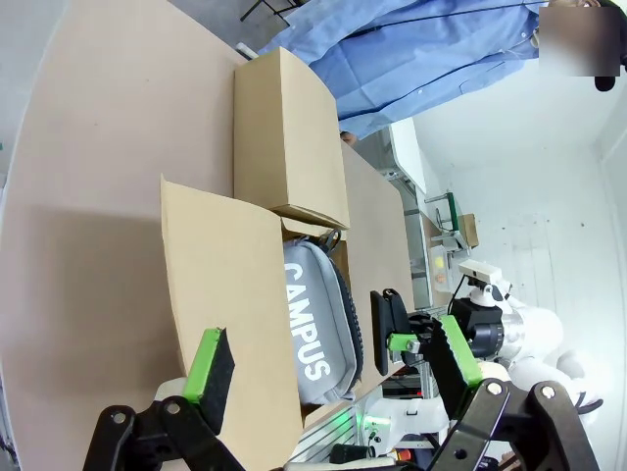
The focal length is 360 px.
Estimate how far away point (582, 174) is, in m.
2.569
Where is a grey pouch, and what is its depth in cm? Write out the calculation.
Pixel: (323, 318)
Endpoints: (314, 244), (334, 400)
Size in pixels = √((334 − 314)² + (400 − 244)²) = 157 px
Actual size ≈ 18.8 cm
Depth = focal length × actual size / size in pixels = 360 × 18.8 / 157 = 43.1 cm
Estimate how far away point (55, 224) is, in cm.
24.3
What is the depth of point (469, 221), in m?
2.864
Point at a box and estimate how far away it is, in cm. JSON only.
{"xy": [288, 167], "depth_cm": 42.2}
